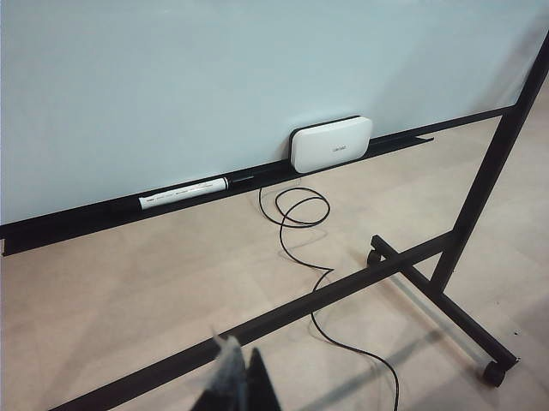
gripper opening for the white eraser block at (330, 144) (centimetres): 6.1
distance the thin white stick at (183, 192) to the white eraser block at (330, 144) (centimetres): 20.8
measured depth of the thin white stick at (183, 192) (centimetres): 47.0
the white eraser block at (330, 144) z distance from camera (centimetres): 53.3
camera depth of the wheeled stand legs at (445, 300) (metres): 1.103
